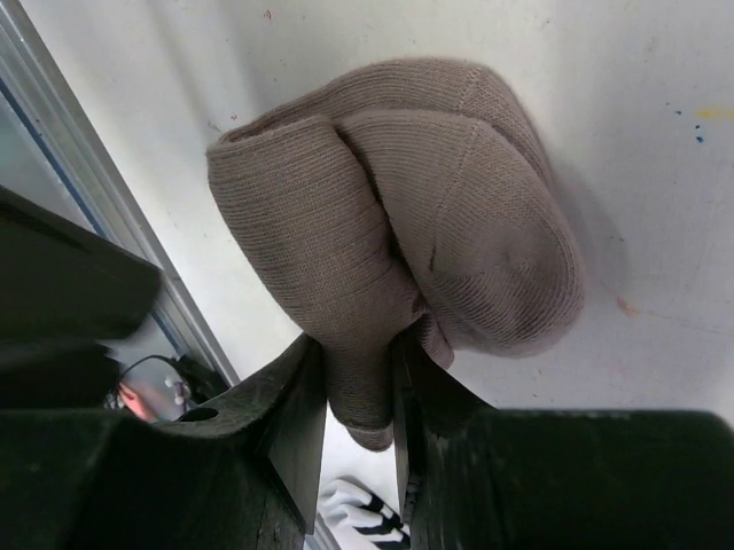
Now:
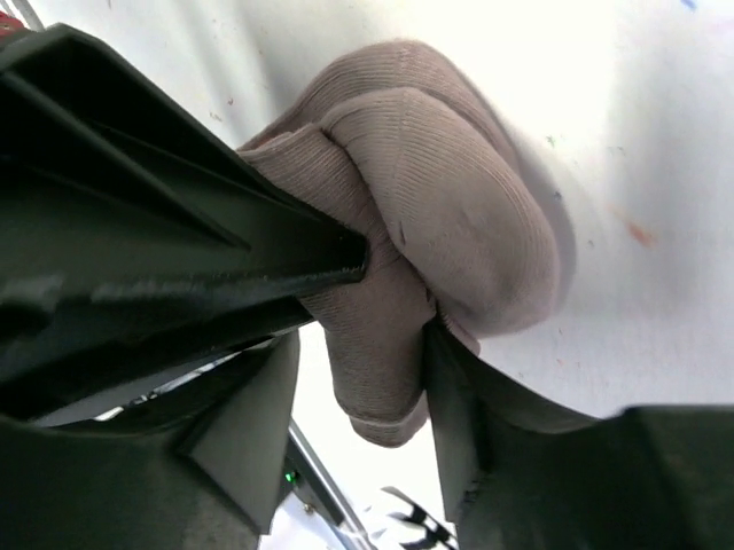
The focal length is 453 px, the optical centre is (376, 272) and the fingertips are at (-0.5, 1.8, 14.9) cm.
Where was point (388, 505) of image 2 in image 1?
[346, 493]
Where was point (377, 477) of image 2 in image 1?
[338, 466]
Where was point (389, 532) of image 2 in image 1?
[346, 518]
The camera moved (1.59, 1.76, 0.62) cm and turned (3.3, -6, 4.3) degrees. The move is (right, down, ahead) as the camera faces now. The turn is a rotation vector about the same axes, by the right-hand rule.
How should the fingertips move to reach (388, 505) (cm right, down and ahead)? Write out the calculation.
Same point in image 1: (346, 493)
Lens distortion: small
With the camera's turn undone = (346, 493) rotated by (-3.3, 6, -4.3) degrees = (411, 526)
Parallax in x = 411 − 388 = 23 px
Pixels from centre = 411 − 376 = 35 px
Depth = (focal length × move right − pixels from centre × move ahead) / parallax = (453 × 1.59 − 35 × 0.62) / 23 = (720.27 − 21.7) / 23 = 698.57 / 23 = 30.4 cm
Right of the camera ≈ 0.8 cm
Down from the camera ≈ 15.9 cm
From the fingertips = (right, down, depth) − fingertips = (0.8, 15.9, 30.4) − (-0.5, 1.8, 14.9) = (1.3, 14.1, 15.5) cm
Between the fingers? no
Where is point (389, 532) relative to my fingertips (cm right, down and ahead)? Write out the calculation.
Same point in image 1: (346, 518)
Lens distortion: small
With the camera's turn undone = (346, 518) rotated by (-3.3, 6, -4.3) degrees = (413, 553)
Parallax in x = 413 − 389 = 24 px
Pixels from centre = 413 − 376 = 37 px
Depth = (focal length × move right − pixels from centre × move ahead) / parallax = (453 × 1.59 − 37 × 0.62) / 24 = (720.27 − 22.94) / 24 = 697.33 / 24 = 29.1 cm
Right of the camera ≈ 0.8 cm
Down from the camera ≈ 16.9 cm
From the fingertips = (right, down, depth) − fingertips = (0.8, 16.9, 29.1) − (-0.5, 1.8, 14.9) = (1.3, 15.1, 14.2) cm
Between the fingers? no
